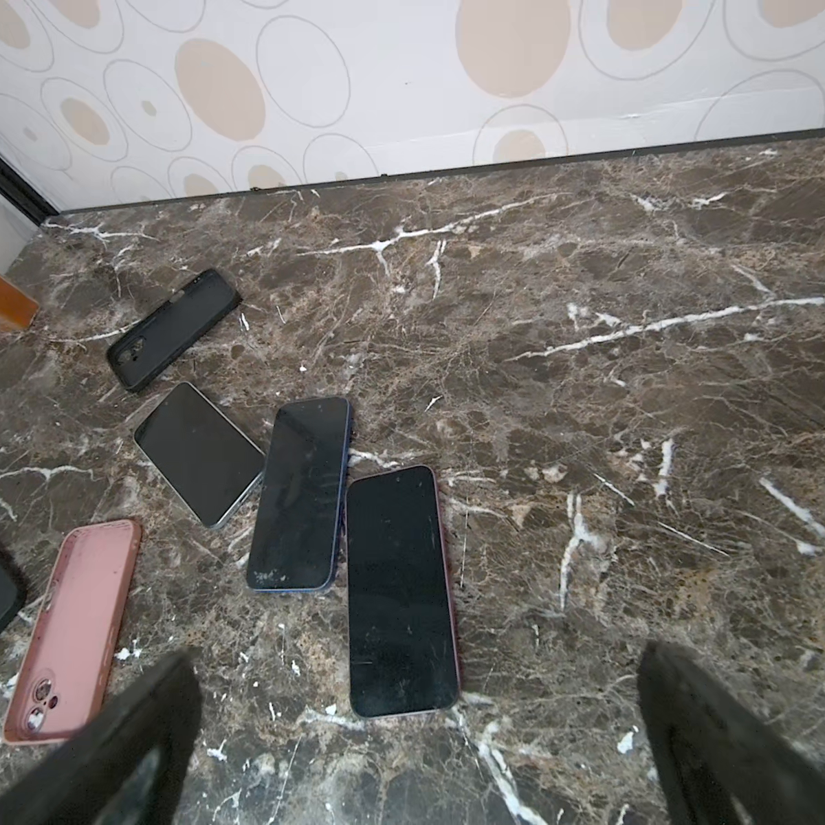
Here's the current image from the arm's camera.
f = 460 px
1. If someone looks at a mirrored copy of this photo, which side, left or right, should they search for the grey-edged phone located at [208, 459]?
right
2. Someone who gets it wrong says the grey-edged phone is on which side of the gripper in the camera view, right or left?
right
